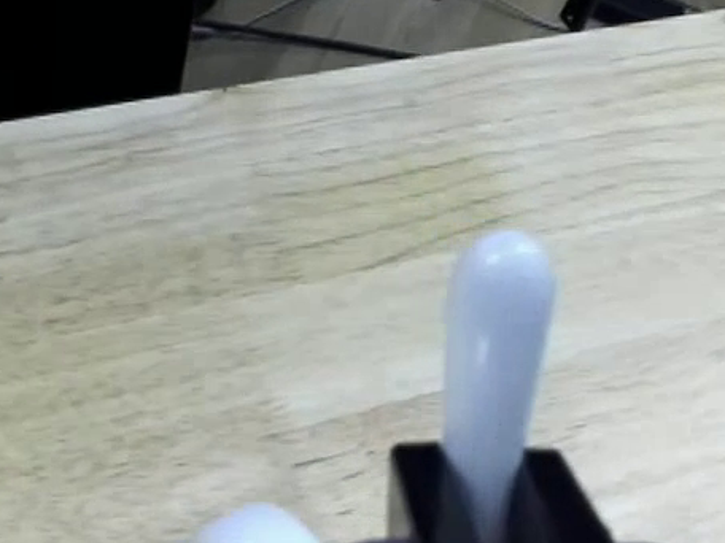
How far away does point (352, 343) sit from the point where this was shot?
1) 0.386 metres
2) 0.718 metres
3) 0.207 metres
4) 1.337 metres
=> 1
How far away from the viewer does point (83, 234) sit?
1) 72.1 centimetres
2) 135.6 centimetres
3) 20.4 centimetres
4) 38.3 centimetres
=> 4
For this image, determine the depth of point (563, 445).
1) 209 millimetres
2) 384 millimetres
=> 2
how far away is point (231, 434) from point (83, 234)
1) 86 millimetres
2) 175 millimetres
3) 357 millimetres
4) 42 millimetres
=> 1
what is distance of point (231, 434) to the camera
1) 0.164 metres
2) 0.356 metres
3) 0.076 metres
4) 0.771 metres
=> 2
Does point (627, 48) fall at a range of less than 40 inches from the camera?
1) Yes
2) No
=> 1
